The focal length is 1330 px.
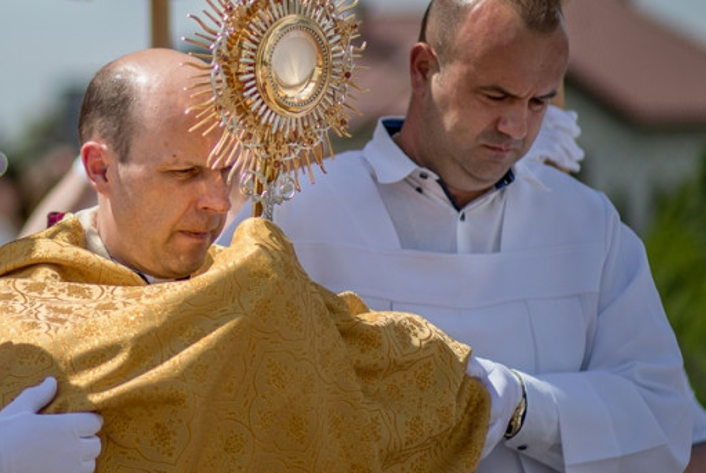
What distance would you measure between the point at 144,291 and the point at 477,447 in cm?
74

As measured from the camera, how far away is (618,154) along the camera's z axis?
3091 centimetres

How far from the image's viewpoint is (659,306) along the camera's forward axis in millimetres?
3324

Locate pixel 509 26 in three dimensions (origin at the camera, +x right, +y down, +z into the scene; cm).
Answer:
(36, -48, 308)

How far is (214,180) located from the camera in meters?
2.68

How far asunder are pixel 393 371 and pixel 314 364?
23 cm

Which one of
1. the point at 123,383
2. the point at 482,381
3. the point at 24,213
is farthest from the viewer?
the point at 24,213

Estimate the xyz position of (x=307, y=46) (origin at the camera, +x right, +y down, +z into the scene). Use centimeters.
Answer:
(-9, -38, 265)

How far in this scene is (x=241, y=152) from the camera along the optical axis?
104 inches

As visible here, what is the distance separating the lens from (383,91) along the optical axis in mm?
24923

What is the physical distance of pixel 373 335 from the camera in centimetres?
258

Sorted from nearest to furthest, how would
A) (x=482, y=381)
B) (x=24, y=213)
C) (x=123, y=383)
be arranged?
(x=123, y=383), (x=482, y=381), (x=24, y=213)

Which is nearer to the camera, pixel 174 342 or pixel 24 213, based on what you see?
pixel 174 342

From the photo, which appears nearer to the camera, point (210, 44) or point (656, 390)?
point (210, 44)

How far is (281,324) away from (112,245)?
0.51 metres

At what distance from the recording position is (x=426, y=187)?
125 inches

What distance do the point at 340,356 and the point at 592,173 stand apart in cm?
2736

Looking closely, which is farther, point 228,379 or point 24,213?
point 24,213

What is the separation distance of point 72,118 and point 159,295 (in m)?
9.05

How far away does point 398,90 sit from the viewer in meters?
22.9

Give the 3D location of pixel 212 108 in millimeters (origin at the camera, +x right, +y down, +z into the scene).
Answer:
(-278, -252, 2620)

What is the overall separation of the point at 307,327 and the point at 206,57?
0.61 m

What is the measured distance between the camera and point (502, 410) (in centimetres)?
275
